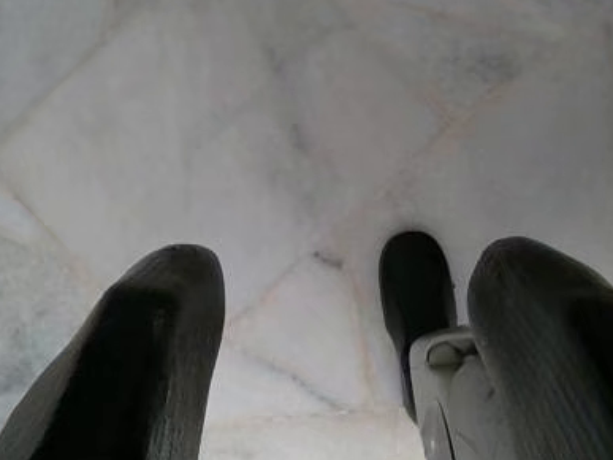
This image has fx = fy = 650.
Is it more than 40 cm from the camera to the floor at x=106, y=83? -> yes
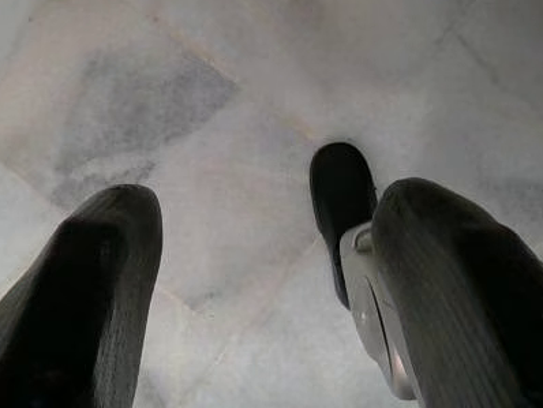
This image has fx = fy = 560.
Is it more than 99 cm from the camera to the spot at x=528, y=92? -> no
